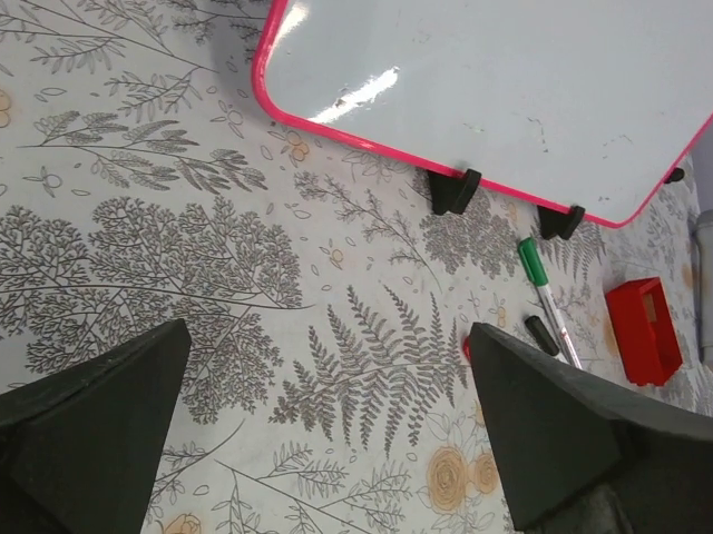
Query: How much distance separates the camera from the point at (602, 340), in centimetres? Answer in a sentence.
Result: It's 48.2cm away.
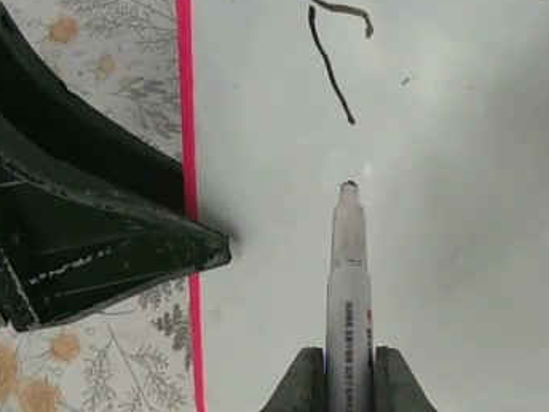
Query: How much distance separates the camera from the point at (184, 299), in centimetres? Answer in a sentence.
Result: It's 44.5cm away.
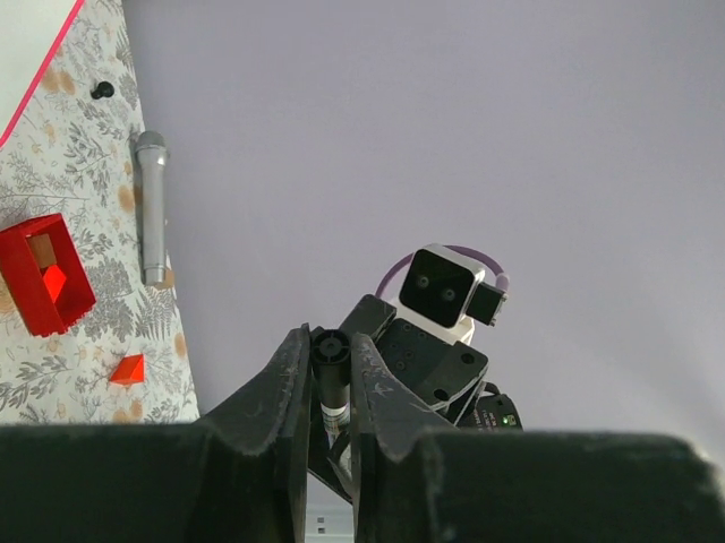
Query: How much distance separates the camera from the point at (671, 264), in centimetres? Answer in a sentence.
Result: It's 80.2cm away.
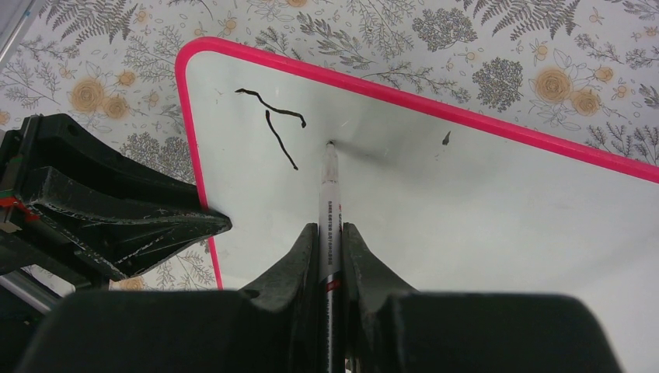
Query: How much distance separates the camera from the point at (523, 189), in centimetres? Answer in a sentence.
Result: It's 17.2cm away.
